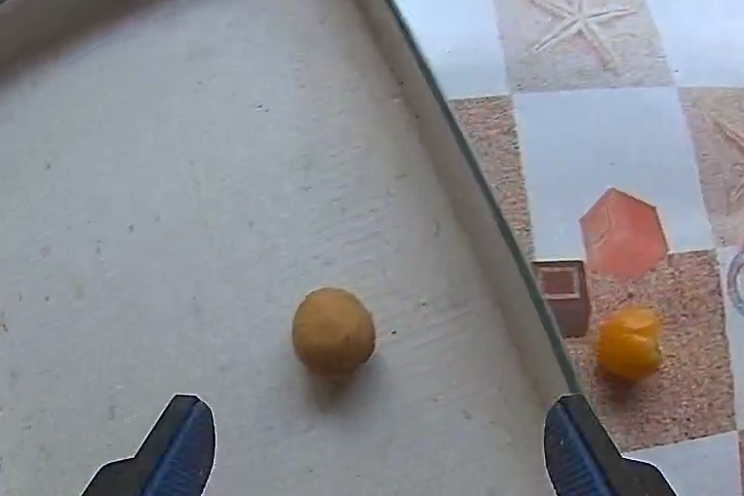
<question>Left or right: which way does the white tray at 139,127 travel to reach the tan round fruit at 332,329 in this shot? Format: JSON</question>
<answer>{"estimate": "right"}</answer>
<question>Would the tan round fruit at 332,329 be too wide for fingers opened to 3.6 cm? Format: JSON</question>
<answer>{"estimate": false}</answer>
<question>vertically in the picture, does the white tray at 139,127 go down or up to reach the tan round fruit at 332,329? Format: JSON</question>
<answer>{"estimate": "down"}</answer>
